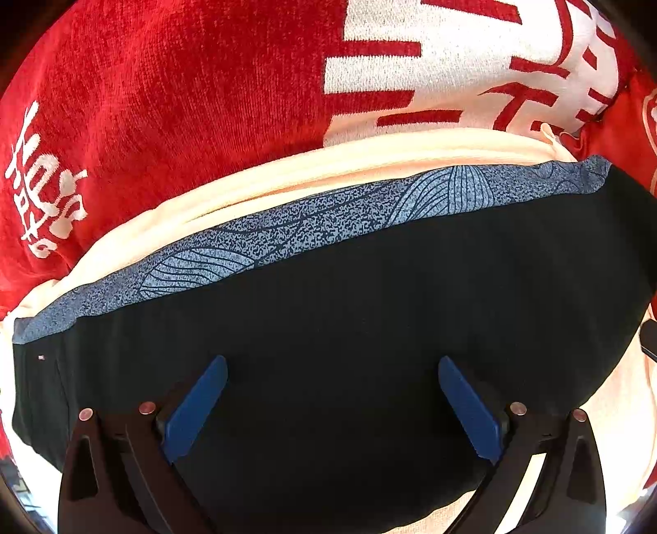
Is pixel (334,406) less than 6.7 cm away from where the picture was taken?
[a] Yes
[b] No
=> b
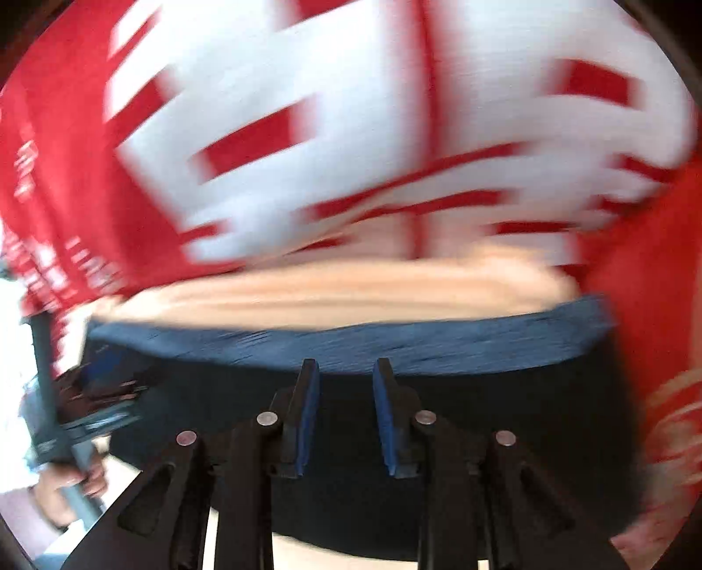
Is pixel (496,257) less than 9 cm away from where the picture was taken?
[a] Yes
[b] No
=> b
